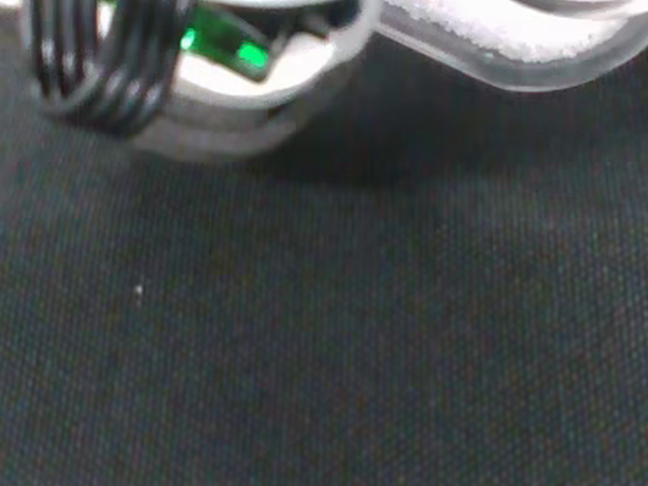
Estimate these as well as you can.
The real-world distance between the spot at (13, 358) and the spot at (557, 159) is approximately 6.4 cm.
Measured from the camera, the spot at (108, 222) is 12.3 cm away.
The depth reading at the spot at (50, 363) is 11.4 cm.
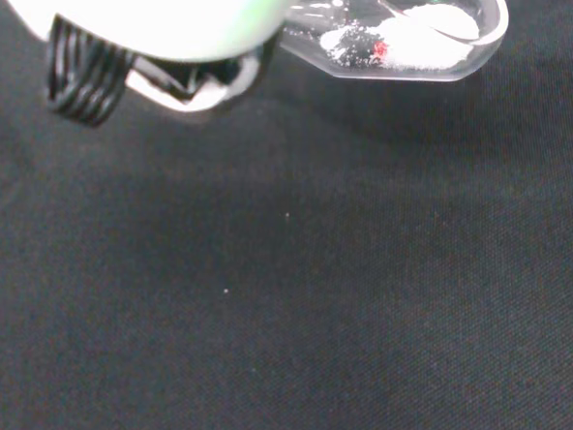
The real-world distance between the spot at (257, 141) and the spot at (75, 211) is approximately 5.3 cm.
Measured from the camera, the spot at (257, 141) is 16.9 cm away.
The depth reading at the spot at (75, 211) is 16.2 cm.
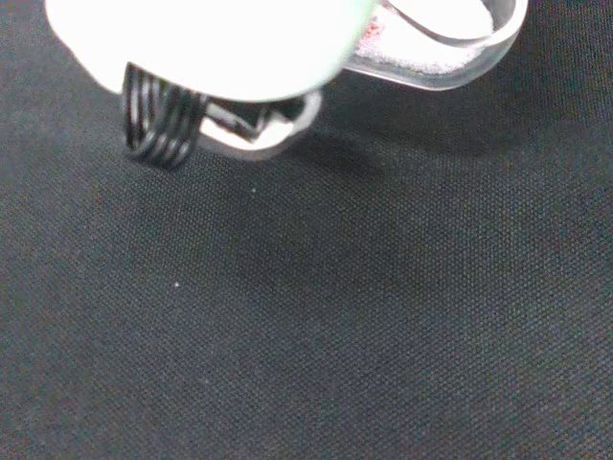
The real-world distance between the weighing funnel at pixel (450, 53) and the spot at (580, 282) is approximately 5.6 cm.
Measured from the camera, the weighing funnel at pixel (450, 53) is 13.0 cm away.
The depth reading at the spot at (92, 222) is 12.7 cm.
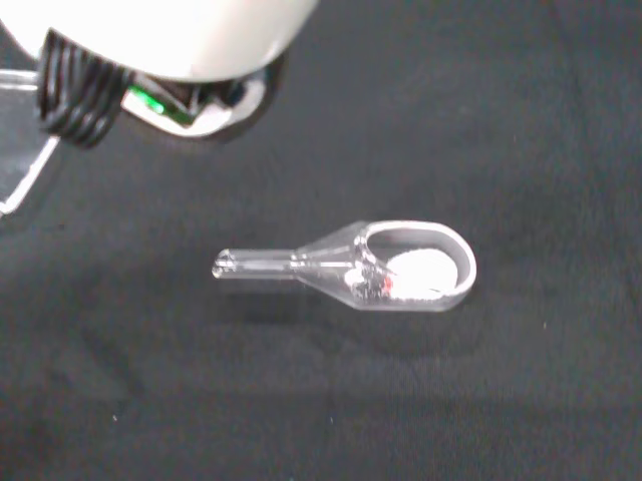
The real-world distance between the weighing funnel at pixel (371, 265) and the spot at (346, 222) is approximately 3.9 cm.
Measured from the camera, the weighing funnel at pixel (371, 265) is 24.7 cm away.
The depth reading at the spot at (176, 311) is 25.7 cm.
